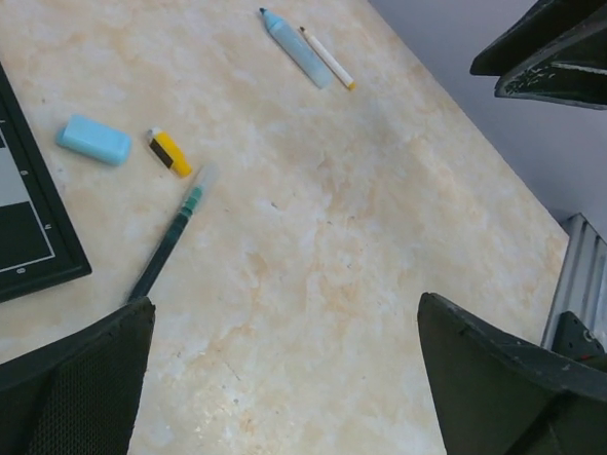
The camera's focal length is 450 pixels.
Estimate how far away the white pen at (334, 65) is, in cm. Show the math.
Actual span ~ 8.8 cm
Edge pixels: (301, 27), (354, 87)
Span in the image = sqrt((354 - 301)**2 + (87 - 27)**2) = 80 px
Distance from the camera = focal length * actual span / span in the image = 450 * 8.8 / 80 = 49.5 cm
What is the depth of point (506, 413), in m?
0.088
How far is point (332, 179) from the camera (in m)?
0.417
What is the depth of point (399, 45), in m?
0.593
